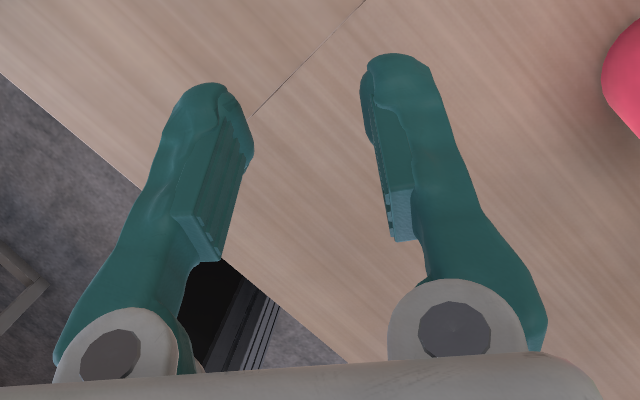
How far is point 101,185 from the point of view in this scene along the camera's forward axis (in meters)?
1.330

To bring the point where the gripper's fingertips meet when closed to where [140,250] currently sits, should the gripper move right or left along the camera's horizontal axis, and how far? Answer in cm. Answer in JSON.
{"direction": "left", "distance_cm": 2.9}

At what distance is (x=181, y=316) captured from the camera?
79.6 cm

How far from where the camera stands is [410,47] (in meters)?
0.295

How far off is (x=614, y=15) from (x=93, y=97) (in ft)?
1.097

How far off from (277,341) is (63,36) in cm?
132.3

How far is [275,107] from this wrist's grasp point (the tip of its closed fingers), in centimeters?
21.3

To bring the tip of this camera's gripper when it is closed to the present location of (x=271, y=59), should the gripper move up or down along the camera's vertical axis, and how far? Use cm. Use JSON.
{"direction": "up", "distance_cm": 6.8}

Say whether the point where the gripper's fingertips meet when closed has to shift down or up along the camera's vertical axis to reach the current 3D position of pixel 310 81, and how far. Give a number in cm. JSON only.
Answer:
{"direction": "up", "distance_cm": 5.4}

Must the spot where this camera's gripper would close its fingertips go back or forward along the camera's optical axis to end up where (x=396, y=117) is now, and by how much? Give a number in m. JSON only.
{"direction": "back", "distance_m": 0.022}

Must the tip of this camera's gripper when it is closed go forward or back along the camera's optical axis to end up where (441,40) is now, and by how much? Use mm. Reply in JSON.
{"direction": "forward", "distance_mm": 169}

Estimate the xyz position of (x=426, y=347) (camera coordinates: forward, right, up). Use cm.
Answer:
(6.4, 1.4, -1.9)

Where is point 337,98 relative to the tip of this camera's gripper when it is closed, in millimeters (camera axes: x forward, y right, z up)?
(198, 15, 44)

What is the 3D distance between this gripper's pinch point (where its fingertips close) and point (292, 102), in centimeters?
20.9

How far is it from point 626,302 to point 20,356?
6.582 feet

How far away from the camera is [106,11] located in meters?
0.314

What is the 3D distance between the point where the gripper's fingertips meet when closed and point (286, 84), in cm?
20.6

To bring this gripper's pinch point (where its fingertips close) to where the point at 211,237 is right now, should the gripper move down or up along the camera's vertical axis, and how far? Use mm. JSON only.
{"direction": "down", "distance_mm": 30}

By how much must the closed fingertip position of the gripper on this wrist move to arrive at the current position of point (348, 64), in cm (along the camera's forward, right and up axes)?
(18.5, 2.2, 6.3)

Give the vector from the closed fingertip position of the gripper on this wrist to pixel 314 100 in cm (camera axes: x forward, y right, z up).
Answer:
(20.1, 0.0, 4.3)
